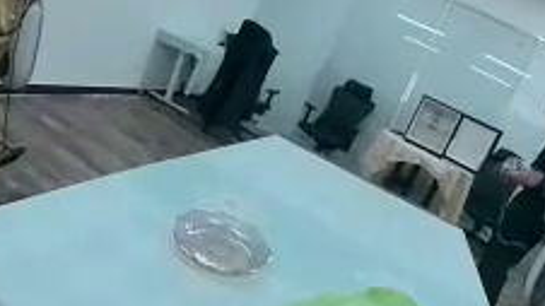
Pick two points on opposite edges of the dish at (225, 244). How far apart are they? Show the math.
True size: about 15.7 cm
Edges: (177, 217), (260, 267)
Apparent size = sqrt((260 - 177)^2 + (267 - 217)^2) = 97 px
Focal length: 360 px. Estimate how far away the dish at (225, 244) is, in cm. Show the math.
Distance = focal length * true size / apparent size = 360 * 15.7 / 97 = 58.3 cm
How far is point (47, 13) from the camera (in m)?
2.286
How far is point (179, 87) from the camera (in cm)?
374.6
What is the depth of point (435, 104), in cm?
349.3
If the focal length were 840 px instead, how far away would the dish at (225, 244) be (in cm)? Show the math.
Distance = focal length * true size / apparent size = 840 * 15.7 / 97 = 136.0 cm
